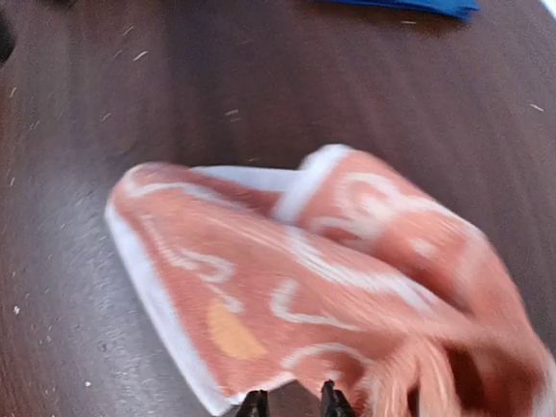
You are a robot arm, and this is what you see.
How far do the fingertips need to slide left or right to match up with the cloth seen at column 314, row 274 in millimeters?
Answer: Right: 6 mm.
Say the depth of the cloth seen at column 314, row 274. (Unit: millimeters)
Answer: 103 mm.
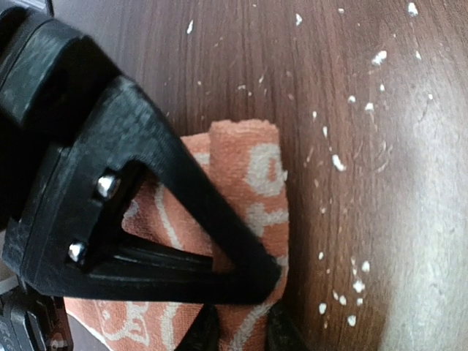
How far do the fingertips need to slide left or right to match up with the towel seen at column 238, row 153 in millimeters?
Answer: Left: 2 mm.
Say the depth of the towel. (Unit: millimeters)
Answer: 76 mm.
